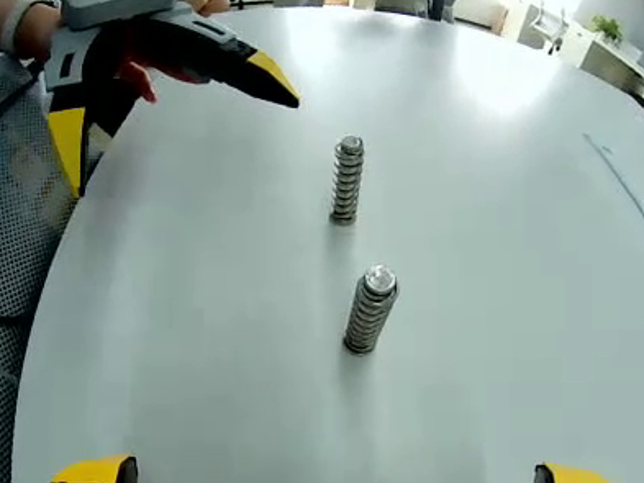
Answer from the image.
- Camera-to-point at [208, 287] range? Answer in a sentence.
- It's roughly 188 mm from the lens.
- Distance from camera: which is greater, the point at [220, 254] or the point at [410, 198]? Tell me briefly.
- The point at [410, 198], by depth.
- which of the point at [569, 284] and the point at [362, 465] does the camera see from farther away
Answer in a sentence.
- That would be the point at [569, 284].
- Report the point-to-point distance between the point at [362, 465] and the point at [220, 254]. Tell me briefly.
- Around 141 mm, point to point.
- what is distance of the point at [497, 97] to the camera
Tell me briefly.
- Around 386 mm.
